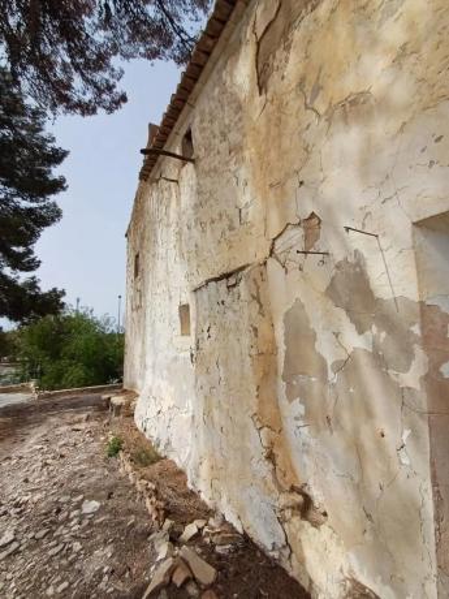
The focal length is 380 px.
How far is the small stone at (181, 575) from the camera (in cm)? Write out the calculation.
Edges: (172, 582), (188, 567)
Physical size ~ 13.2 cm
Apparent size = sqrt((188 - 172)**2 + (582 - 567)**2) = 22 px
Distance from the camera = focal length * physical size / apparent size = 380 * 13.2 / 22 = 228.0 cm
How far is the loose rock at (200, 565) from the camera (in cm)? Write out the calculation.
Edges: (178, 551), (214, 582)
Physical size ~ 28.3 cm
Apparent size = sqrt((214 - 178)**2 + (582 - 551)**2) = 48 px
Distance from the camera = focal length * physical size / apparent size = 380 * 28.3 / 48 = 224.0 cm
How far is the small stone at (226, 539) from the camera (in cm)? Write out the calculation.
Edges: (211, 539), (242, 536)
Physical size ~ 20.8 cm
Apparent size = sqrt((242 - 211)**2 + (539 - 536)**2) = 31 px
Distance from the camera = focal length * physical size / apparent size = 380 * 20.8 / 31 = 255.0 cm
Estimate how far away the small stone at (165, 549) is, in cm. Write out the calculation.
Edges: (164, 541), (164, 559)
Physical size ~ 12.0 cm
Apparent size = 559 - 541 = 18 px
Distance from the camera = focal length * physical size / apparent size = 380 * 12.0 / 18 = 253.3 cm
